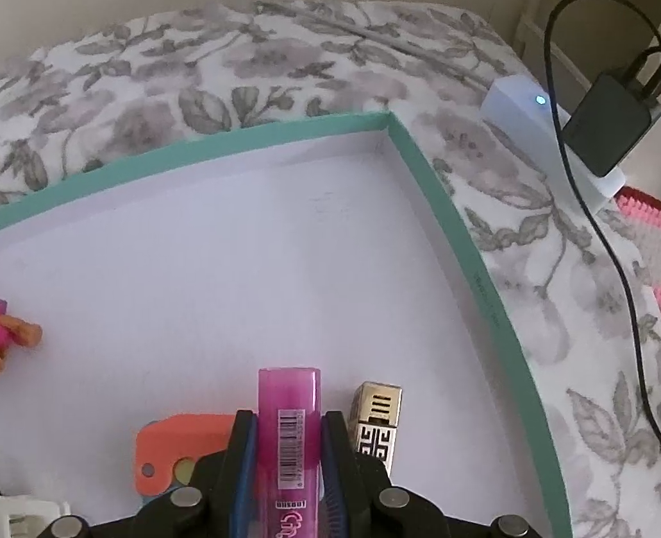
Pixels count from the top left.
1. Can you tell me which is farther away, the spot at column 97, row 21 or the spot at column 217, row 144?
the spot at column 97, row 21
2. Let me know the depth of the spot at column 285, row 99. No need to be exact. Say it as you would aloud.
twenty-four centimetres
3. i need the depth for the spot at column 47, row 204
No need to be exact. Say it as you would aloud.
seventeen centimetres
4. Depth of the spot at column 363, row 306 from the viewer? No need to be exact. Say it as you would aloud.
eighteen centimetres
5. Work out how far the spot at column 313, row 130 is from the camera's viewpoint. No need to be exact. Say it as you would aloud.
twenty centimetres
6. What depth would a depth sensor at the camera report for the spot at column 443, row 212? No need to be exact. Say it as you would aloud.
nineteen centimetres
